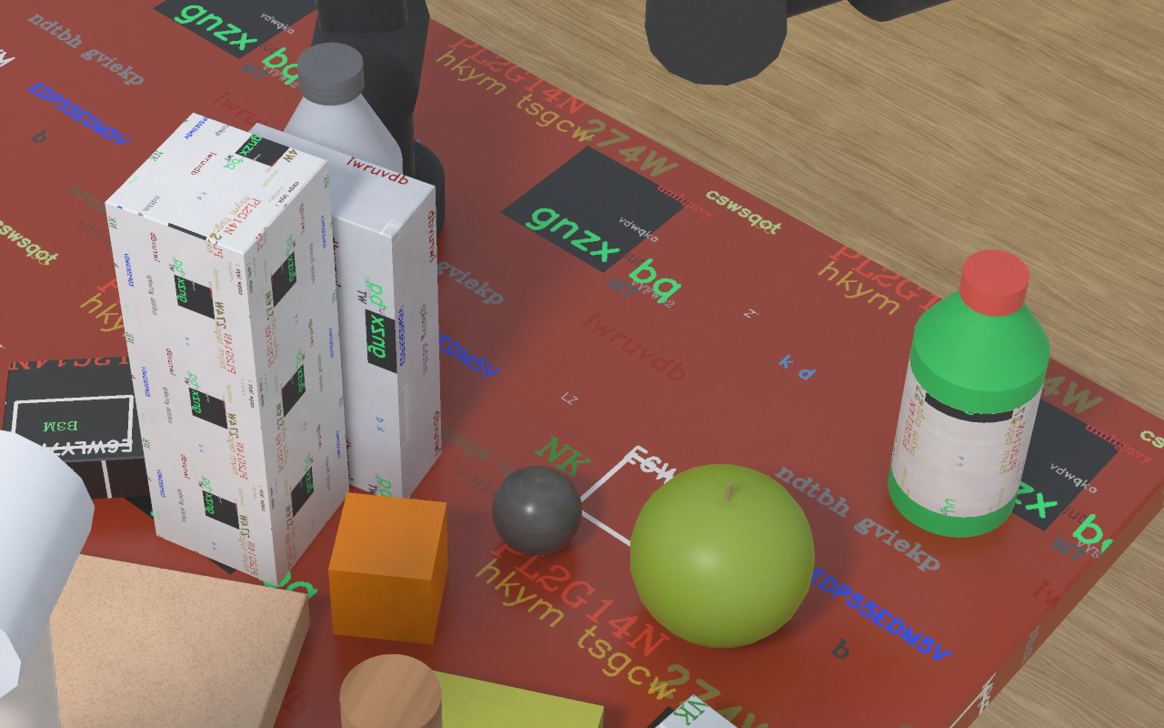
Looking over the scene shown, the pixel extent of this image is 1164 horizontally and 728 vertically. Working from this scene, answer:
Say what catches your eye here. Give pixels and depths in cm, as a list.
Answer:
- block [388, 568]: 106.3 cm
- bottle [969, 401]: 108.0 cm

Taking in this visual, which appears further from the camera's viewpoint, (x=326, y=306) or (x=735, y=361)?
(x=735, y=361)

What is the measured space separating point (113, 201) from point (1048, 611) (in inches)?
18.60

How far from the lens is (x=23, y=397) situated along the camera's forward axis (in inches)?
45.48

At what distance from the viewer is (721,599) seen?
104.4 cm

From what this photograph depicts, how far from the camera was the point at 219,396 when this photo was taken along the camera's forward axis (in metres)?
1.034

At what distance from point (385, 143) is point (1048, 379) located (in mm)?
368

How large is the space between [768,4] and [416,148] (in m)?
0.364

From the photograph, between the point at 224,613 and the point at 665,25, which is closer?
the point at 665,25

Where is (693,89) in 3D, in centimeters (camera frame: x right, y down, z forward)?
(13.2, -32.5, 281.1)

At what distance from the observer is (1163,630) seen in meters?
2.255

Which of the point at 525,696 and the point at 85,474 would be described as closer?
the point at 525,696

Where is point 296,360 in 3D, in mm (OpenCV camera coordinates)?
(-126, -1, 1044)

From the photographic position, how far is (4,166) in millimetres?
1318

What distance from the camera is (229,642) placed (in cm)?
106.0

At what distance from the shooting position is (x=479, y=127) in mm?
1352

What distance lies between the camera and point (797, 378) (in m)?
1.218

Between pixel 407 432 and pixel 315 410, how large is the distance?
0.188 ft
